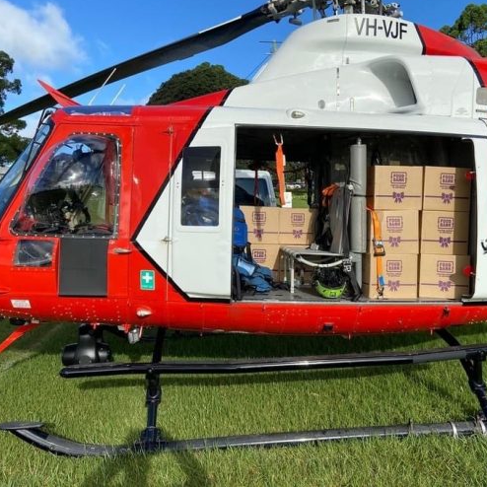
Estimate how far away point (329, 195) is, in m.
4.139
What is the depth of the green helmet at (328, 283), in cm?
364.5
